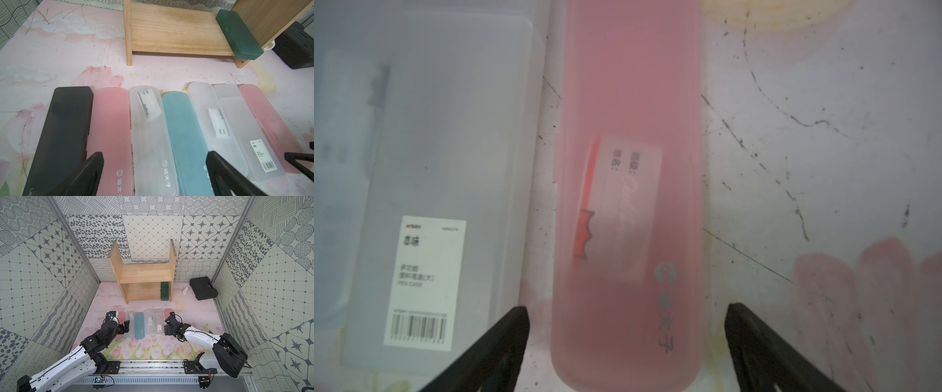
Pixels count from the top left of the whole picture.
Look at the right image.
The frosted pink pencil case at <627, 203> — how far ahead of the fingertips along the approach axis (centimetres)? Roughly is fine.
~4cm
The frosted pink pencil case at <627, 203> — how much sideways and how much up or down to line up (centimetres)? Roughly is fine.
Right 0cm, then up 3cm
